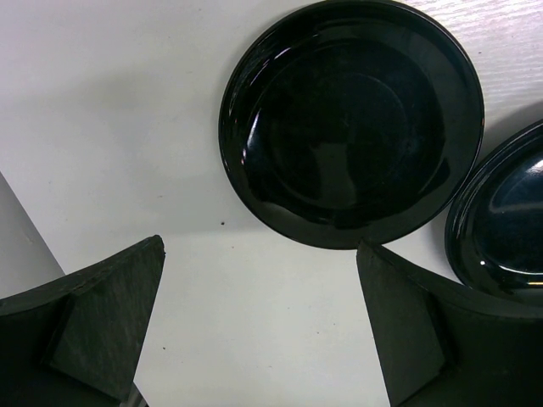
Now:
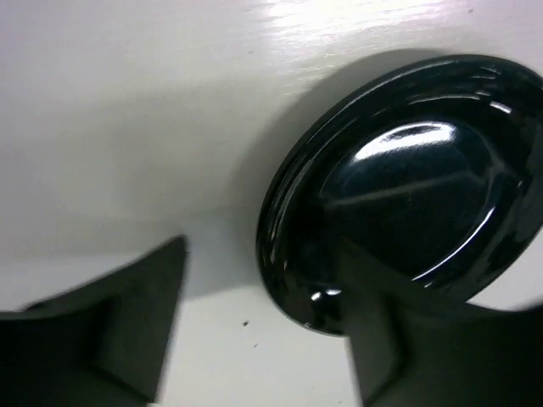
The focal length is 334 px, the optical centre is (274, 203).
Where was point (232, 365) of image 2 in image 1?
[217, 262]
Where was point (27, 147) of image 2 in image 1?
[89, 71]
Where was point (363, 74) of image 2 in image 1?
[277, 19]
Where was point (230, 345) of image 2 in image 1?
[213, 241]
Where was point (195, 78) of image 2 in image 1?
[170, 27]
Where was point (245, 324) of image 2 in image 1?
[222, 224]
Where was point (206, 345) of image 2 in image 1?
[196, 236]
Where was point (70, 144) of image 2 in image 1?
[108, 69]
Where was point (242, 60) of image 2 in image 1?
[196, 14]
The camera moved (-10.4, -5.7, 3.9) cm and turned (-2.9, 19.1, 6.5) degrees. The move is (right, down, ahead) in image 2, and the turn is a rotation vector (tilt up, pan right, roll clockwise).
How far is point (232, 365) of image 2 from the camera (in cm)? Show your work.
Same point in image 1: (217, 262)
Lens distortion: small
Corrected for the turn = (217, 262) rotated by (2.9, -19.1, -6.5) degrees = (99, 264)
Disparity in x = 99 − 232 = -133 px
Pixels from centre = 99 − 274 = -175 px
Depth = (focal length × move right − pixels from centre × move ahead) / disparity = (334 × (-10.4) − (-175) × 3.9) / (-133) = (-3473.6 − (-682.5)) / (-133) = -2791.1 / (-133) = 21.0 cm
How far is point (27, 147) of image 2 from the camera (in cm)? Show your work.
Same point in image 1: (89, 71)
Lens distortion: small
Corrected for the turn = (89, 71) rotated by (2.9, -19.1, -6.5) degrees = (-129, 41)
Disparity in x = -129 − 27 = -156 px
Pixels from centre = -129 − 274 = -403 px
Depth = (focal length × move right − pixels from centre × move ahead) / disparity = (334 × (-10.4) − (-403) × 3.9) / (-156) = (-3473.6 − (-1571.7)) / (-156) = -1901.9 / (-156) = 12.2 cm
